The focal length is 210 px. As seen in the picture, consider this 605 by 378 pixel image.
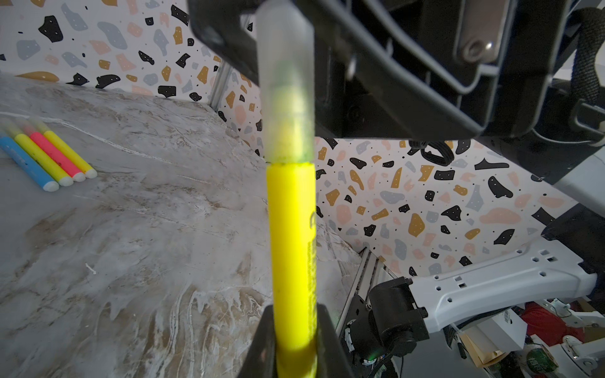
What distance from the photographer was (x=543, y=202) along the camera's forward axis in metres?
0.486

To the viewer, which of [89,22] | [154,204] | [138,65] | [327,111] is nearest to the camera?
[327,111]

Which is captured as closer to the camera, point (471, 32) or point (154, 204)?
point (471, 32)

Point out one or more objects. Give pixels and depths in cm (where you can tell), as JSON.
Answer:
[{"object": "yellow pen", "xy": [291, 235], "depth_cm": 6.6}, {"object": "clear pen cap", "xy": [286, 98]}]

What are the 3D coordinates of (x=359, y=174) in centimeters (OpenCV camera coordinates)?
(18.2, -6.8, 64.8)

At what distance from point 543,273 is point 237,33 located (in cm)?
42.1

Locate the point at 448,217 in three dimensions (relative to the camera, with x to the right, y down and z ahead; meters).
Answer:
(0.403, 0.047, 0.572)

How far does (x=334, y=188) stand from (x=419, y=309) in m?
0.424

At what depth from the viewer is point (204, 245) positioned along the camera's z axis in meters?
0.368

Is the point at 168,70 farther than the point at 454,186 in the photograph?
Yes

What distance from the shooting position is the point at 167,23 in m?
0.543

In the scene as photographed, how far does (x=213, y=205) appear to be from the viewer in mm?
440

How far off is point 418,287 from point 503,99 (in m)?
0.318

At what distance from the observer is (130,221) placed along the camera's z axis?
32.6 cm

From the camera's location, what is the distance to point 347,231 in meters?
0.701

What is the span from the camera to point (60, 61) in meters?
0.444

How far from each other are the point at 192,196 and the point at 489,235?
715 millimetres

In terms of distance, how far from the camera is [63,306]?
22.6cm
